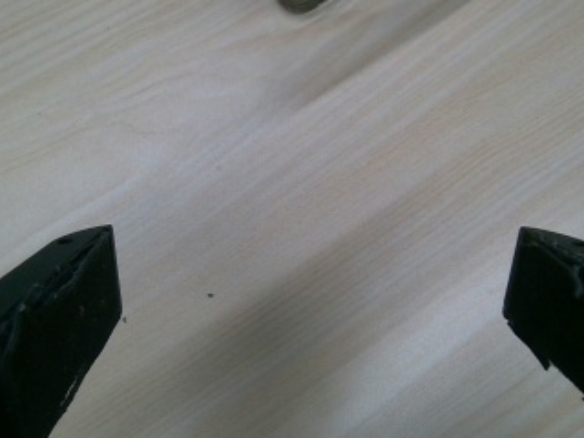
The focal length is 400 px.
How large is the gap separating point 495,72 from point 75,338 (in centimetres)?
18.7

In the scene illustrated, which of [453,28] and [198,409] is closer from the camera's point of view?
[198,409]

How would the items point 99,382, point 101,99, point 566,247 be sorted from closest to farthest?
1. point 566,247
2. point 99,382
3. point 101,99

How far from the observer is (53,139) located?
158mm

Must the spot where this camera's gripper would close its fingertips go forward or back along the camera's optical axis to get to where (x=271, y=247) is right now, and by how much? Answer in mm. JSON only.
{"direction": "forward", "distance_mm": 40}

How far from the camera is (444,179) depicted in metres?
0.164

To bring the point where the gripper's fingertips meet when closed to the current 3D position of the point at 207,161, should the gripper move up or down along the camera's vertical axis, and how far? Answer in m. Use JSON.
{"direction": "up", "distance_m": 0.031}

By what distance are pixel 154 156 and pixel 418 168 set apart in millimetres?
108

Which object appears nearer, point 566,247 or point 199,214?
point 566,247

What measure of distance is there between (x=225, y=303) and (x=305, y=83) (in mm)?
98

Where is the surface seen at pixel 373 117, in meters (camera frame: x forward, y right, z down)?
(0.168, 0.034, -0.043)

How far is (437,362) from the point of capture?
0.146m

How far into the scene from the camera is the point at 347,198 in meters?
0.160

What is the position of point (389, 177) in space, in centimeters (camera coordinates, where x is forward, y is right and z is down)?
(16.3, 3.9, -1.7)

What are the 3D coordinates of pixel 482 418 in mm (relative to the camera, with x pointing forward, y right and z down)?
(142, 68, 71)

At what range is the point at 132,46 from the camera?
16.9 centimetres

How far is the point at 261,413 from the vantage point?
0.460 feet

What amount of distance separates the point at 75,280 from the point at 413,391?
121 millimetres

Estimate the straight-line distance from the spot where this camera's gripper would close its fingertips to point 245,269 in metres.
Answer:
0.046

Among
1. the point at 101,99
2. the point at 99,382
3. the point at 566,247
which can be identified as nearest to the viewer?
the point at 566,247

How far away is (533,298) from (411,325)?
0.227 ft

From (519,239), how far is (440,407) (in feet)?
0.272

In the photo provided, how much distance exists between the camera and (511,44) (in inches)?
7.07

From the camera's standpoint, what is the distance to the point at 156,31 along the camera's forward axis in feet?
0.561

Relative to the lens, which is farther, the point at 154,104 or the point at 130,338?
the point at 154,104

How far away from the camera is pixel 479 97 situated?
6.81 inches

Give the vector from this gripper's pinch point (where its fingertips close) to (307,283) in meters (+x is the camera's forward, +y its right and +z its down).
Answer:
(0.038, 0.001, 0.017)
